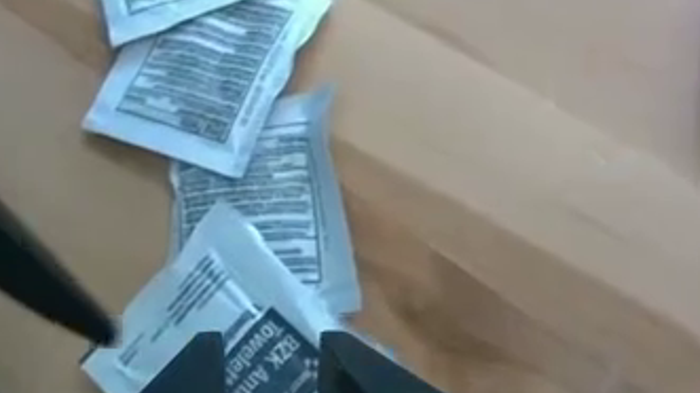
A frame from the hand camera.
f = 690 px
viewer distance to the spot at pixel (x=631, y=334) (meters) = 0.15
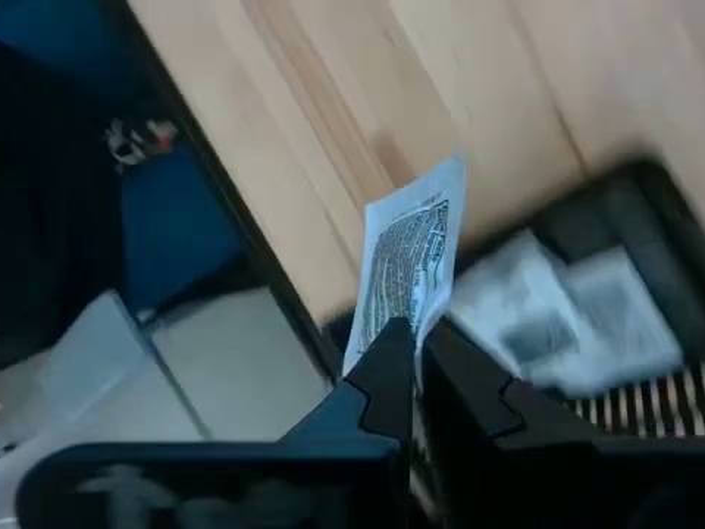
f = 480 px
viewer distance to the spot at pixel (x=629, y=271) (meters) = 0.19
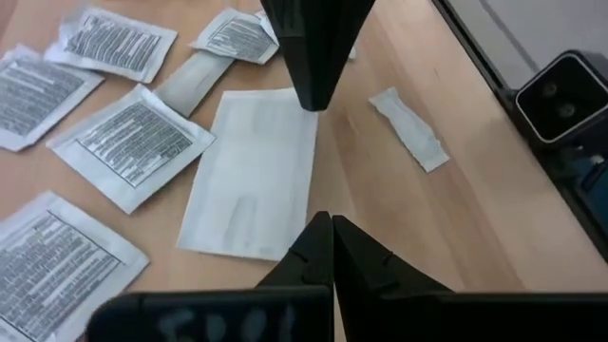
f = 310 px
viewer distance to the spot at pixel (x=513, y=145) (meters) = 0.21
